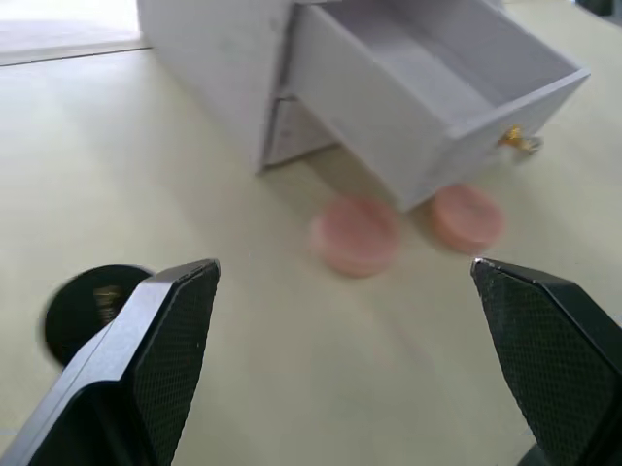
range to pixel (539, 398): 7 cm
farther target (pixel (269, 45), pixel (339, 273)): Pixel (339, 273)
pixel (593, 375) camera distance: 6 cm
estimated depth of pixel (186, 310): 8 cm
